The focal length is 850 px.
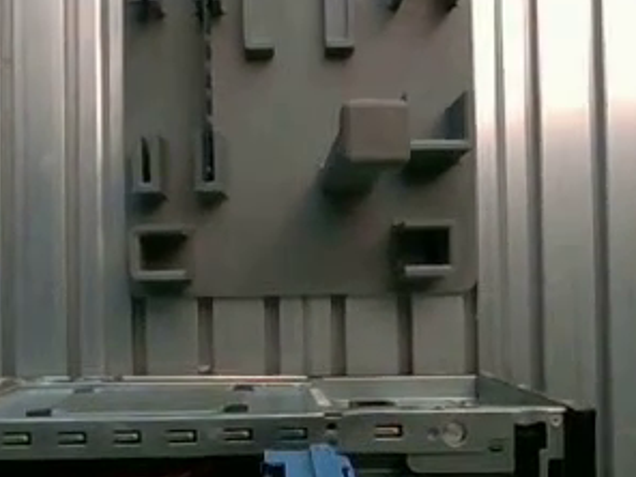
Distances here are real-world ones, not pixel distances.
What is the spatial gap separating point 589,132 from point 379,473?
0.909 feet

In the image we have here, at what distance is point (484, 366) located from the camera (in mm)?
510

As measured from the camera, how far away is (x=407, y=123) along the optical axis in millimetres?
375

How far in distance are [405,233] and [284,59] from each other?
0.411 feet

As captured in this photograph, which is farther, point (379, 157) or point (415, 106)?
point (415, 106)

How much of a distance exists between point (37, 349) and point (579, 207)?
1.101ft

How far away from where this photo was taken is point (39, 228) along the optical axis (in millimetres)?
503

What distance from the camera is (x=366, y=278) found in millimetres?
507

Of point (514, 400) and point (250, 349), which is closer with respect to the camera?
point (514, 400)

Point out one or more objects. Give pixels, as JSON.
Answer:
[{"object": "case", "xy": [145, 400]}]

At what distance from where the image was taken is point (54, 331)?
498mm

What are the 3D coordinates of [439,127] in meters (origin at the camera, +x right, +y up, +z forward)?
(0.072, 0.065, 0.514)

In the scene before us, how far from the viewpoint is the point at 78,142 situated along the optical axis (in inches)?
20.03

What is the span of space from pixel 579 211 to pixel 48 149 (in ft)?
1.055

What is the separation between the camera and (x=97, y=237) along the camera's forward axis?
0.504 m

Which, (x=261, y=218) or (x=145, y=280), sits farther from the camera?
(x=261, y=218)

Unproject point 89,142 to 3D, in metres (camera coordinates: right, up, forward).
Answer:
(-0.138, 0.057, 0.509)

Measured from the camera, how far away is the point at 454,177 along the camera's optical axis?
20.27 inches
